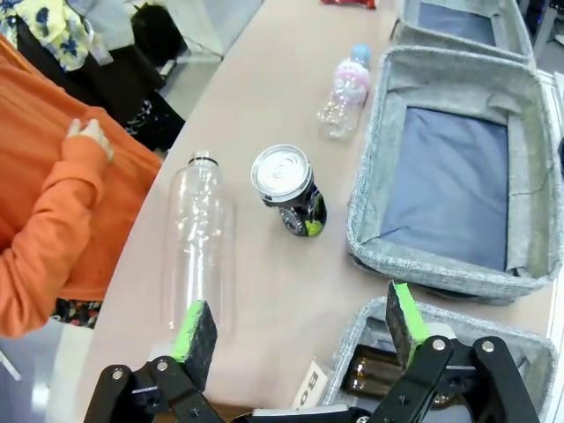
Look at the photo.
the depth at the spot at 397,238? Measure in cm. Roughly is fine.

Looks like 37 cm.

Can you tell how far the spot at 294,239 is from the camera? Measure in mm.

Depth: 399 mm.

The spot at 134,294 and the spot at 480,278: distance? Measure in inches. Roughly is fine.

Straight line: 17 in.

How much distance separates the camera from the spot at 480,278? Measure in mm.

244 mm.

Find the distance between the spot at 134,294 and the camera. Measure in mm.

Roughly 415 mm.

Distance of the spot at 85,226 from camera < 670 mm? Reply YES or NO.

YES

